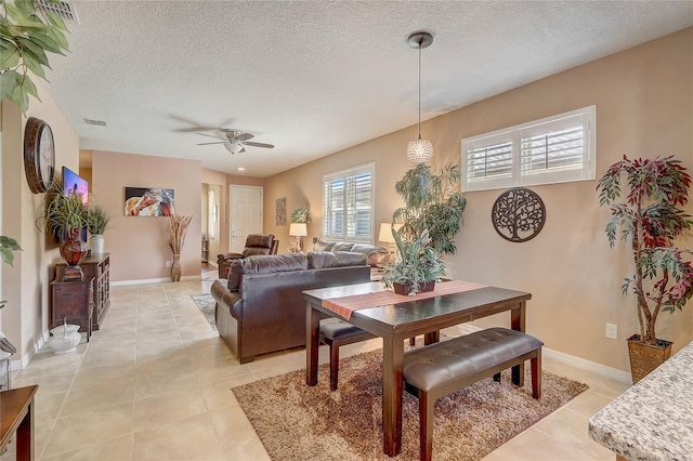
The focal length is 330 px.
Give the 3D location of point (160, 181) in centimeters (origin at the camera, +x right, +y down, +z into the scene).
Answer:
(-382, -101, 676)

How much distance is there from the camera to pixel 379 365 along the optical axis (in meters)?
2.86

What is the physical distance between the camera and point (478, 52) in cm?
267

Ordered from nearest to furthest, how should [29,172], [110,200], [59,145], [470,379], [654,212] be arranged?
[470,379] < [654,212] < [29,172] < [59,145] < [110,200]

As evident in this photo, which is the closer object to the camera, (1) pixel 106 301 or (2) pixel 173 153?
(1) pixel 106 301

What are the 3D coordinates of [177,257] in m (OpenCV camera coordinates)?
(-3.51, 0.55, 6.80)

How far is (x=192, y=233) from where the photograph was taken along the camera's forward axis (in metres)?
7.12

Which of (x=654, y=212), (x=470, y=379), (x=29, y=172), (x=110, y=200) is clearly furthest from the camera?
(x=110, y=200)

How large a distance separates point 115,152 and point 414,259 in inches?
256

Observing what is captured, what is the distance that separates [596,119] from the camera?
2805 mm

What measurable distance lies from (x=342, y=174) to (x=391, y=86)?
293 centimetres

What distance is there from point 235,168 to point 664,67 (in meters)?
7.71

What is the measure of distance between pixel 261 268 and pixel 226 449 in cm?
144

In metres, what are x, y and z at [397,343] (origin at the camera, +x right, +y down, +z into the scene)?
(0.27, 0.60, 1.73)

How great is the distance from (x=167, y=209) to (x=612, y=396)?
7.34m

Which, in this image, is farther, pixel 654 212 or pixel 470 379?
pixel 654 212

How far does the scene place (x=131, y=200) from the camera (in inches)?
254

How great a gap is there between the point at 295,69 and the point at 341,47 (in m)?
0.58

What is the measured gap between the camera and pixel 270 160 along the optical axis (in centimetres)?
722

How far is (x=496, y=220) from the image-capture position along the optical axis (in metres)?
3.54

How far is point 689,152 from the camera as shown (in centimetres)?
235

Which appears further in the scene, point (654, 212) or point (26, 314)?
point (26, 314)

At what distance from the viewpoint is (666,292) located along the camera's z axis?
2.30 meters
